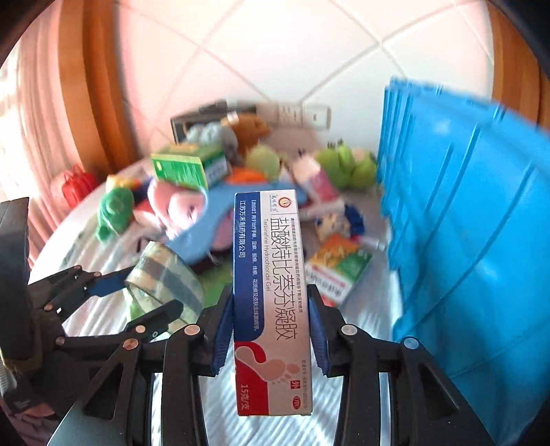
Depth of the point at 274,398 from the viewer (mm)? 84
Which is the closer of the two, the point at 293,275 or the point at 417,319? point at 293,275
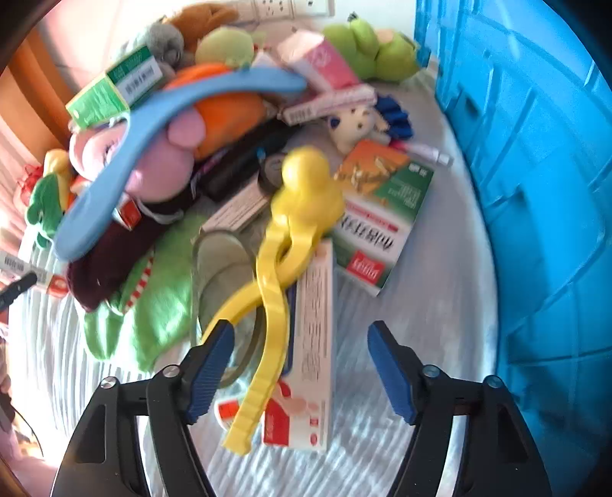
Depth of the point at 244,258 from the viewer (mm)? 189
Which is the closer of the two, the point at 362,72 or the point at 447,348? point at 447,348
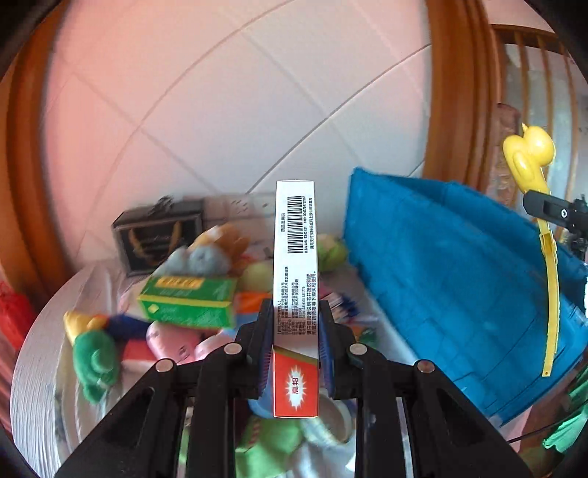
Depth of the point at 377,303 from the viewer (mm)? 519
Which is the closer of the two, the point at 193,150 or the point at 375,256? point at 375,256
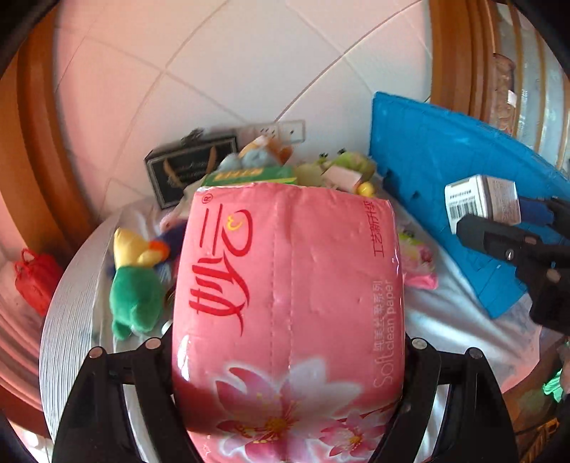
Depth of the point at 464,310 from the viewer (mm)? 278
